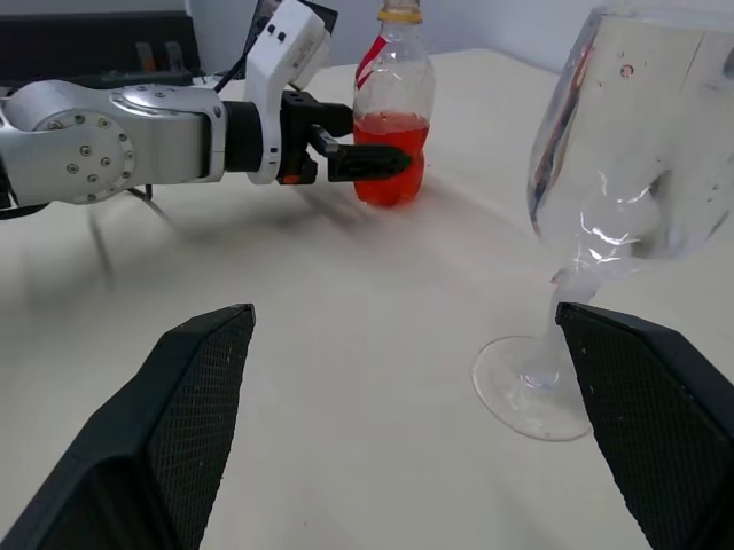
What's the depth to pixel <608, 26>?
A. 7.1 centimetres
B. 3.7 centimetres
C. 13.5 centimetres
C
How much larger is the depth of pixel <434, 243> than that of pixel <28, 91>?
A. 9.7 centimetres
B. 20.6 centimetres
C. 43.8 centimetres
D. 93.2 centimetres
A
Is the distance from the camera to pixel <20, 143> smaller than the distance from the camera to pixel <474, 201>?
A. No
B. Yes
B
